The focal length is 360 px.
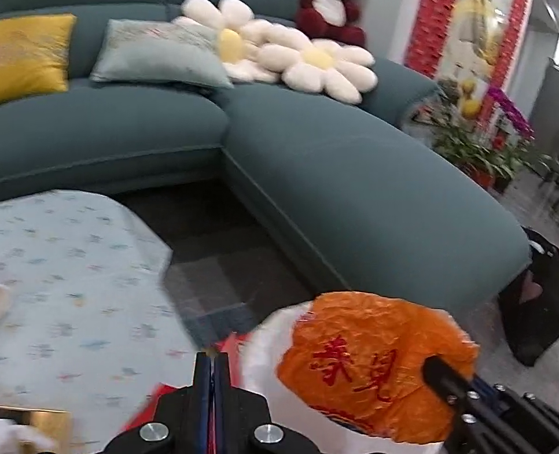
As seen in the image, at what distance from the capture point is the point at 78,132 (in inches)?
30.17

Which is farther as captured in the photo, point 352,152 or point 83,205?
point 352,152

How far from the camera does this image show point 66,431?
7.56 inches

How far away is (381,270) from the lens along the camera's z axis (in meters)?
0.625

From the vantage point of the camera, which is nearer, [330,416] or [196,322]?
[330,416]

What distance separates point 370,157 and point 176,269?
2.029 feet

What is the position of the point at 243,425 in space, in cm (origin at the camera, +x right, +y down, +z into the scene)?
(-0.8, 5.1, 8.1)

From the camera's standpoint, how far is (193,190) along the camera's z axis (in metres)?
1.344

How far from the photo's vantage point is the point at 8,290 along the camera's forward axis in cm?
26.0

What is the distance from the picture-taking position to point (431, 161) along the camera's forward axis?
1023mm

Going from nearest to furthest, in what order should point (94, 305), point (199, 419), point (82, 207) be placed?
1. point (199, 419)
2. point (94, 305)
3. point (82, 207)

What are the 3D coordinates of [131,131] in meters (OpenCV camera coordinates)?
(-0.372, -0.256, 0.843)

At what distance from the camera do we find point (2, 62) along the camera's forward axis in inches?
29.80

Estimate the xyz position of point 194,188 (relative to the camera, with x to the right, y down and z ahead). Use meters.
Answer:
(-0.325, -0.152, 1.354)

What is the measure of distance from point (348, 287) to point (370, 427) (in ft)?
1.513

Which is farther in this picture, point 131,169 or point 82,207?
point 131,169

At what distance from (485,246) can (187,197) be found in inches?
39.72

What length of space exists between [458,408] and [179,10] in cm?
160.8

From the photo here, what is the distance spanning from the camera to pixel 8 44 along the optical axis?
0.779 metres

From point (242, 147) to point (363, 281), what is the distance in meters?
0.501

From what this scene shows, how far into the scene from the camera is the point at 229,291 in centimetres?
98.0

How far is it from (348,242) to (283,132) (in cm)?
39.2

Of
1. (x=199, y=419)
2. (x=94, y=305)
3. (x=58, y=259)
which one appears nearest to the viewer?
(x=199, y=419)
